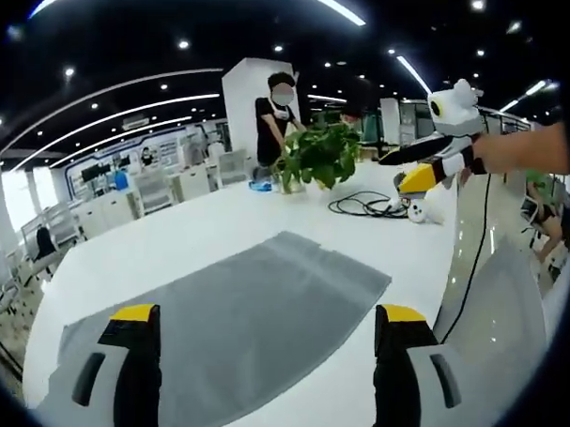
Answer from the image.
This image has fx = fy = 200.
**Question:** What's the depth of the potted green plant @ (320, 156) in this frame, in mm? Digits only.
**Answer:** 720

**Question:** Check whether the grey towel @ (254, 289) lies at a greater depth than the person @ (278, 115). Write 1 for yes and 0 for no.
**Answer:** 0

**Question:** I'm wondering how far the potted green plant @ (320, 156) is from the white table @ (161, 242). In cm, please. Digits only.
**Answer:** 66.1

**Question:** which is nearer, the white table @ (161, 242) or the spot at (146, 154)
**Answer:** white table @ (161, 242)

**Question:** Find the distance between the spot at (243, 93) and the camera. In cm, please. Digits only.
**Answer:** 316.5

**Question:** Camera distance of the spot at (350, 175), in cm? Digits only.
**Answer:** 72.7

